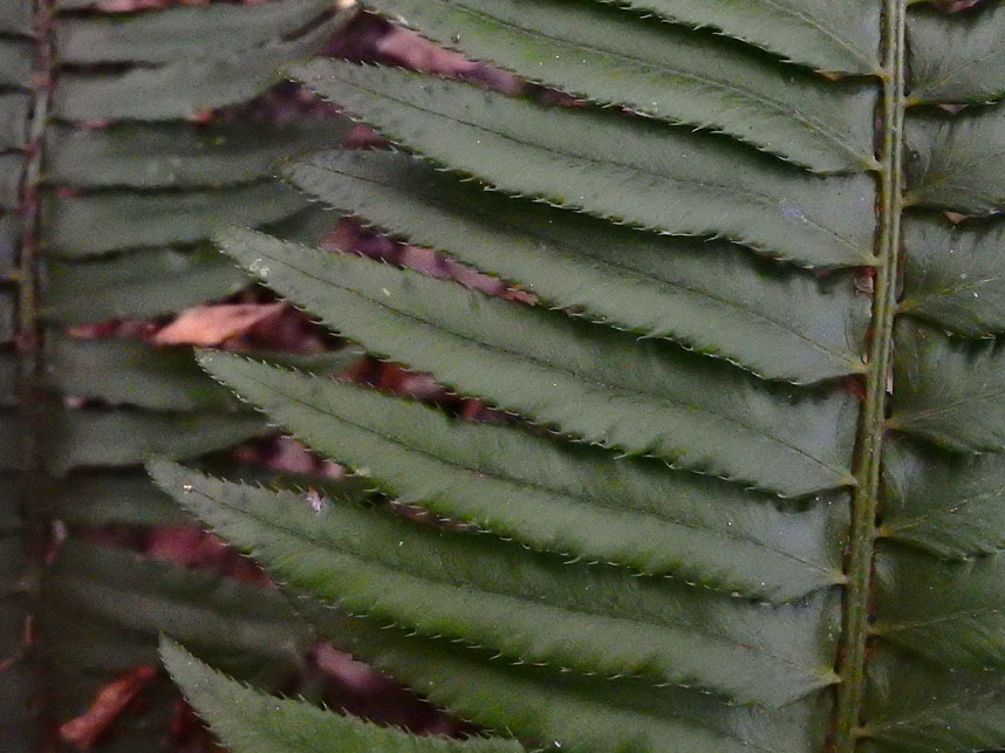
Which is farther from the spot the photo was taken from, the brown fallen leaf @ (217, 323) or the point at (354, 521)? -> the brown fallen leaf @ (217, 323)
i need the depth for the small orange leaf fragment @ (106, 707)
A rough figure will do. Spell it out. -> two hundred three millimetres
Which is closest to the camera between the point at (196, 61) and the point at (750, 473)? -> the point at (750, 473)
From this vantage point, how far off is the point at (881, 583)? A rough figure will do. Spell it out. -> one hundred fifty-four millimetres
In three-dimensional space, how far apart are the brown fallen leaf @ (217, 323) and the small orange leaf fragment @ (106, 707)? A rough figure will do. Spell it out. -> fifty-eight millimetres
